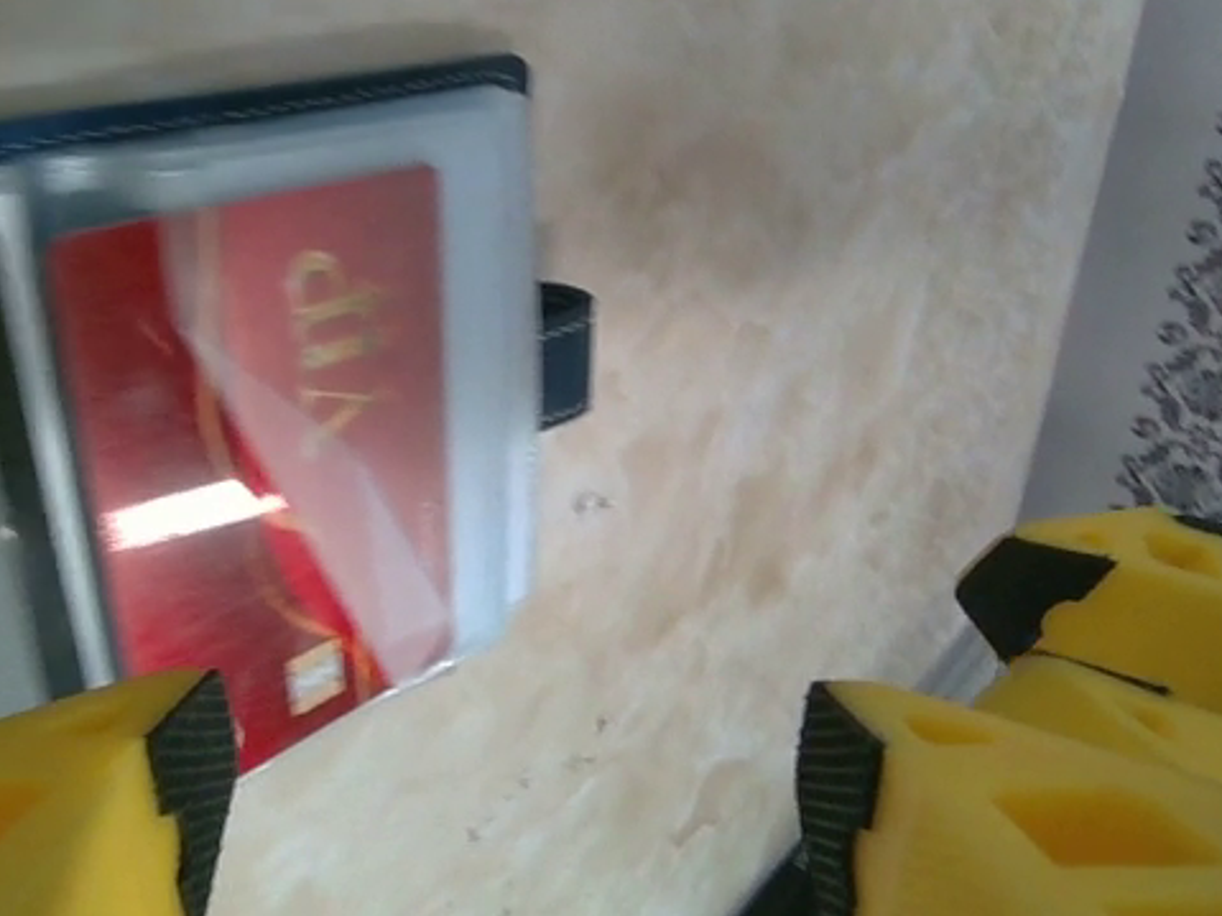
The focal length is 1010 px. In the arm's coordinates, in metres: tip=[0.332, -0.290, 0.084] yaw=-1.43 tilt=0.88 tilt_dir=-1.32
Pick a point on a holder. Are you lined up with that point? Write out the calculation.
Holder: pixel (223, 121)
Going straight down, the gripper lands at: (179, 525)
Offset right in the image ~ 0.017 m
Offset up in the image ~ 0.048 m
Image right, in the arm's axes = (cos(yaw), sin(yaw)) = (cos(-1.43), sin(-1.43)) = (0.140, -0.990)
Image up, in the arm's axes = (-sin(yaw), cos(yaw)) = (0.990, 0.140)
Move = offset right * image right + offset up * image up = 0.017 * (0.140, -0.990) + 0.048 * (0.990, 0.140) = (0.050, -0.010) m
New position = tip + move = (0.332, -0.290) + (0.050, -0.010) = (0.382, -0.300) m
Distance to move = sqrt(0.050**2 + (-0.010)**2) = 0.051 m
Lined up (within 0.02 m)? 0.051 >= 0.02, so no
